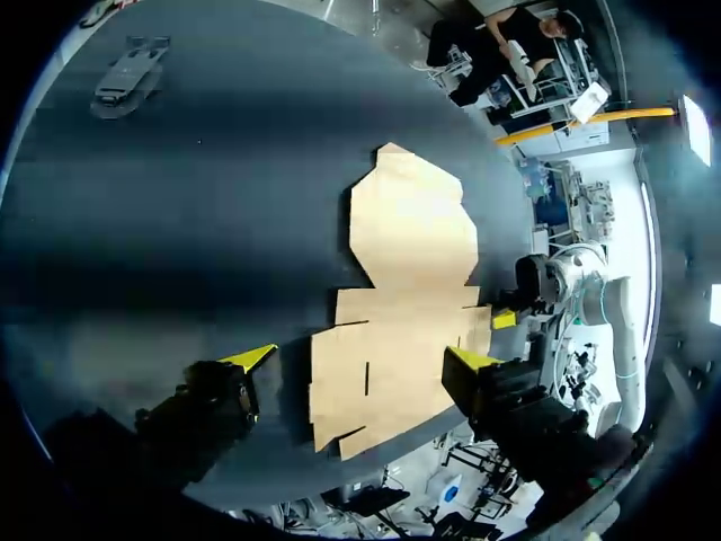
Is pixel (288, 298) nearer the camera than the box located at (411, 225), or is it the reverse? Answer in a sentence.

Between pixel (288, 298) and the box located at (411, 225), the one more in the foreground is pixel (288, 298).

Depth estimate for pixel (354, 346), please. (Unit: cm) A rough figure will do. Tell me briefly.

Pixel (354, 346) sits 24 centimeters from the camera.

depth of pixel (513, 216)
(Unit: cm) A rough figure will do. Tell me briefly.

The range from the camera to pixel (513, 216) is 55 centimeters.

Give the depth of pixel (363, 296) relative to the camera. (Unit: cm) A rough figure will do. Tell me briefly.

The distance from the camera to pixel (363, 296) is 25 centimeters.

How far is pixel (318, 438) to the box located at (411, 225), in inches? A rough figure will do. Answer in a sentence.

The distance of pixel (318, 438) from the box located at (411, 225) is about 11 inches.

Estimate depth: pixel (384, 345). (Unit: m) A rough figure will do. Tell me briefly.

The depth of pixel (384, 345) is 0.26 meters.

